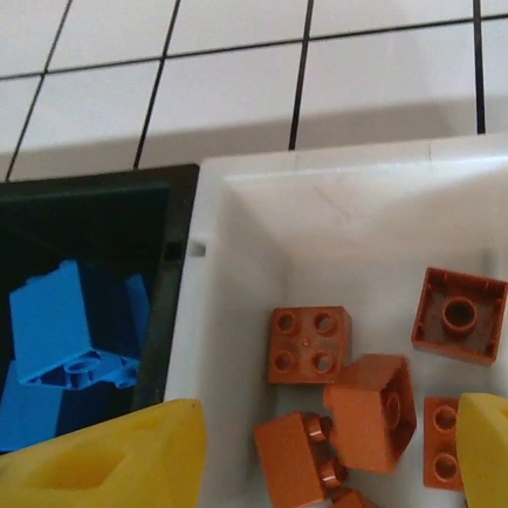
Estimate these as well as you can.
<question>If the orange-brown lego at (460, 309) were shoved to the left across the picture, would it head toward the edge or the middle?</question>
<answer>the middle</answer>
<question>On a mirror-reversed display of this view, which side of the orange brick at (301, 468) would the orange-brown lego at (460, 309) show up on, right or left?</question>
<answer>left</answer>
